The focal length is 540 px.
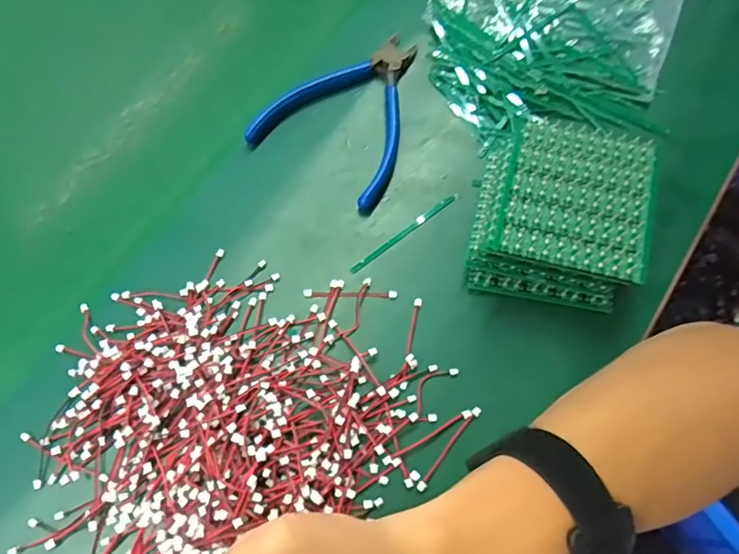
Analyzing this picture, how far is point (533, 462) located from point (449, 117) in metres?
0.260

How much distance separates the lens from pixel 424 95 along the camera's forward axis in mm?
411

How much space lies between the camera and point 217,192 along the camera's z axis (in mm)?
367

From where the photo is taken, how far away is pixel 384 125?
0.396 m

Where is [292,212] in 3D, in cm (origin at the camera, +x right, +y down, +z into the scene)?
(-5.2, -4.2, 35.9)

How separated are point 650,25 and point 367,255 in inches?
11.51

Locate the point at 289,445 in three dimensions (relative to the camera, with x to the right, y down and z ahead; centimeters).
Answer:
(-4.5, 9.4, 29.3)

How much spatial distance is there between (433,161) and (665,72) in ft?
0.619

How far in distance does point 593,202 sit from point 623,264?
40 millimetres

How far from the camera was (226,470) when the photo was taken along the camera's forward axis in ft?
0.933

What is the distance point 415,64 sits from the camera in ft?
1.389

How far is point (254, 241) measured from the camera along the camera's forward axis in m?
0.352

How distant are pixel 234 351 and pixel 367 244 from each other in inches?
4.33

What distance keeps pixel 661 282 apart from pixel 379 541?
0.256 meters

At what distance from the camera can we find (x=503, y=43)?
16.17 inches

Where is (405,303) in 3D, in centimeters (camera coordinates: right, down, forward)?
(2.2, 1.7, 33.9)

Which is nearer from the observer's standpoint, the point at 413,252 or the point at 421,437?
the point at 421,437

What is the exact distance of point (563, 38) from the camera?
417mm

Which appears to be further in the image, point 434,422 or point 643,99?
point 643,99

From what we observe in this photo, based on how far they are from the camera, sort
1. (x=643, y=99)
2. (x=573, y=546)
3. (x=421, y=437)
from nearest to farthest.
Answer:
(x=573, y=546), (x=421, y=437), (x=643, y=99)

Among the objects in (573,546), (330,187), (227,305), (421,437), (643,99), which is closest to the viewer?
(573,546)

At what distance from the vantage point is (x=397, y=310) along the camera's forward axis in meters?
0.337
